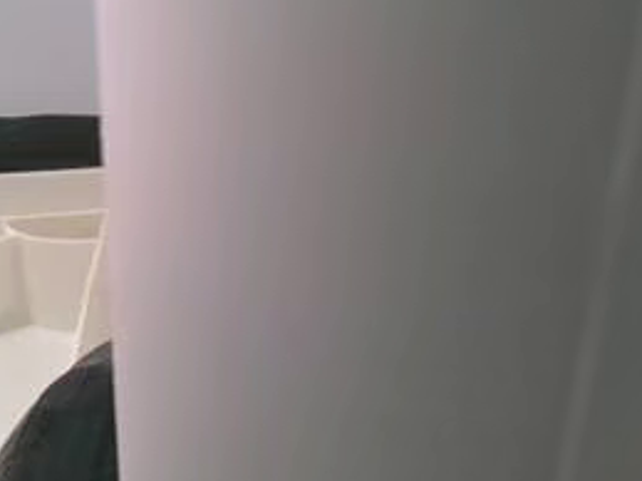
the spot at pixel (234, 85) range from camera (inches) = 2
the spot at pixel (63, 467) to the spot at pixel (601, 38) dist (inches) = 2
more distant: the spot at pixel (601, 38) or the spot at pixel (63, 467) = spot at pixel (63, 467)
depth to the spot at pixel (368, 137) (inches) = 2
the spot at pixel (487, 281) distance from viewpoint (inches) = 2
